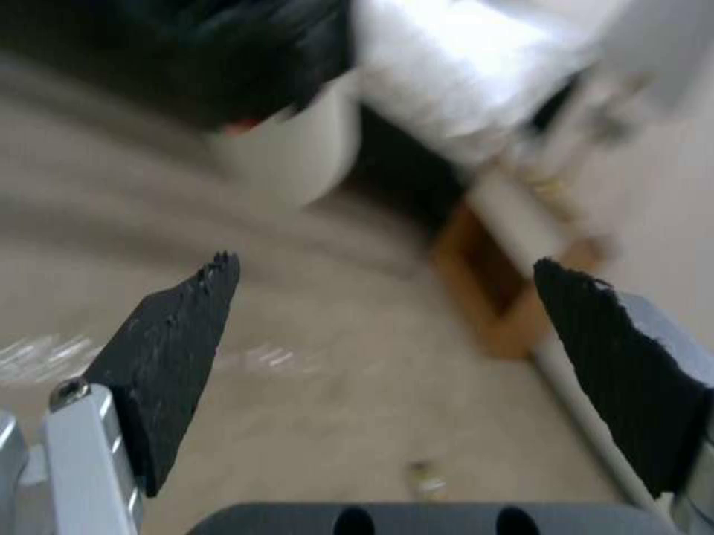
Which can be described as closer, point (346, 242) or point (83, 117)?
point (83, 117)

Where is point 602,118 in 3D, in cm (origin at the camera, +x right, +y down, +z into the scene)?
(99.0, -45.5, 145.1)

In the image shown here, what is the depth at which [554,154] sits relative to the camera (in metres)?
1.57

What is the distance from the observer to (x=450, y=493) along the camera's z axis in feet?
2.60

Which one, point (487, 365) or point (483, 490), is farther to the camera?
point (487, 365)

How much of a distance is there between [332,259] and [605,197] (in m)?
1.10

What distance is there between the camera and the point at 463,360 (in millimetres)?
1170

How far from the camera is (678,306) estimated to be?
1203mm

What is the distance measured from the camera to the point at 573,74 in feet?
4.98

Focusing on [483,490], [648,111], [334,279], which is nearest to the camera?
[483,490]

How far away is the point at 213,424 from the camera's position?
58.5cm

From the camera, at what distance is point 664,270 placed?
1243mm

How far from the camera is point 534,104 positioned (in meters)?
1.47

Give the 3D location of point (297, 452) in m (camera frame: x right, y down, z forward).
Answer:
(-0.106, 0.246, 0.640)

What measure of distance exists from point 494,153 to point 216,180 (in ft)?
3.17

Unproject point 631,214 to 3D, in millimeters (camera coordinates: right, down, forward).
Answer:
(1020, -151, 1335)

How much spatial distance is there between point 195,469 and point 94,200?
48.1cm

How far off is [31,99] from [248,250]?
1.713 feet

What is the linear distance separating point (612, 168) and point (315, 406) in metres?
1.37

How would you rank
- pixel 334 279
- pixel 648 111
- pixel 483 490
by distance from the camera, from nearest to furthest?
pixel 483 490 < pixel 334 279 < pixel 648 111

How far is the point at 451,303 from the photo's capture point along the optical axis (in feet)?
4.55

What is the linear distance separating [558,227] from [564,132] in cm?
60.1

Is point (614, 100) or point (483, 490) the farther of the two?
point (614, 100)
